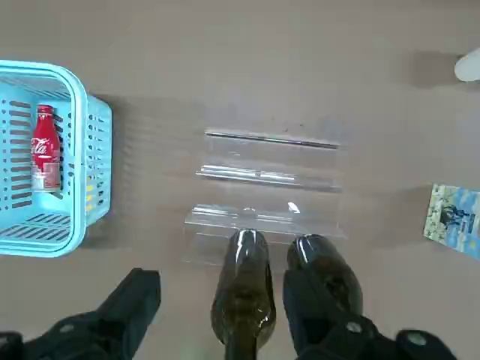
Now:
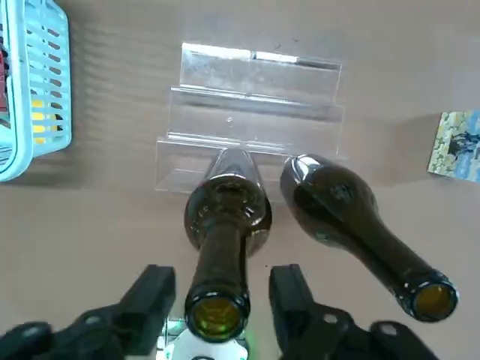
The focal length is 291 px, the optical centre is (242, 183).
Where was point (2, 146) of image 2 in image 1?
[55, 213]
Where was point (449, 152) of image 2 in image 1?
[440, 221]
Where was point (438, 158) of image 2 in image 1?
[431, 225]
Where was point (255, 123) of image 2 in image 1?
[266, 194]
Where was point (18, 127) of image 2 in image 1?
[76, 213]
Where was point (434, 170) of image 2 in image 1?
[428, 235]
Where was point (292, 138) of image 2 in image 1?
[299, 207]
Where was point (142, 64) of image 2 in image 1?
[171, 146]
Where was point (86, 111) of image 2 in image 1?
[122, 183]
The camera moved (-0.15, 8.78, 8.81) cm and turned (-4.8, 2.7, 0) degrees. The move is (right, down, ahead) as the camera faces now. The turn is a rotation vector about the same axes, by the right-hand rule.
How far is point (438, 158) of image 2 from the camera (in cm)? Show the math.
Match in image 1: (431, 225)
Lens distortion: small
Corrected for the turn = (431, 225) rotated by (4.8, -2.7, 0) degrees = (411, 200)
Parallax in y = 200 − 158 = 42 px
Pixels from centre = 200 − 183 = 17 px
Depth = (focal length × move down − pixels from centre × move ahead) ÷ parallax = (291 × 8.78 − 17 × 8.81) ÷ 42 = (2554.98 − 149.77) ÷ 42 = 2405.21 ÷ 42 = 57.3 cm
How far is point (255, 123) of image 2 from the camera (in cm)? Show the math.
Match in image 1: (266, 194)
Lens distortion: small
Corrected for the turn = (266, 194) rotated by (4.8, -2.7, 0) degrees = (252, 170)
Parallax in y = 170 − 123 = 47 px
Pixels from centre = 170 − 183 = -13 px
Depth = (focal length × move down − pixels from centre × move ahead) ÷ parallax = (291 × 8.78 − (-13) × 8.81) ÷ 47 = (2554.98 − (-114.53)) ÷ 47 = 2669.51 ÷ 47 = 56.8 cm
